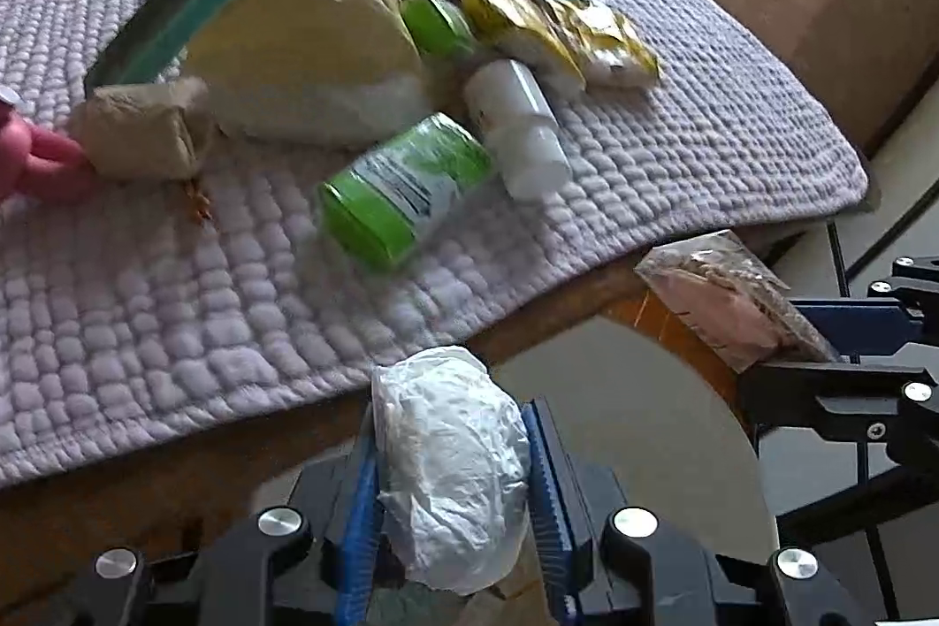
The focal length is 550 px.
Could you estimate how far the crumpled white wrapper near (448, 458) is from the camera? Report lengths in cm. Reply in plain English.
In this image, the depth of the crumpled white wrapper near (448, 458) is roughly 9.1 cm.
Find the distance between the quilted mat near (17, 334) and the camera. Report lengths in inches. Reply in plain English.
The quilted mat near (17, 334) sits 5.2 in from the camera.
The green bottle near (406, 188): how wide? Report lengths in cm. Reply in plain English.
The true width of the green bottle near (406, 188) is 3.3 cm.
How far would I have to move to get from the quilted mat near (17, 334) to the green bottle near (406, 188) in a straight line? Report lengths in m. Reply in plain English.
The quilted mat near (17, 334) and the green bottle near (406, 188) are 0.139 m apart.
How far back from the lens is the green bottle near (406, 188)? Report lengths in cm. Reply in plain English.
The depth of the green bottle near (406, 188) is 17.1 cm.
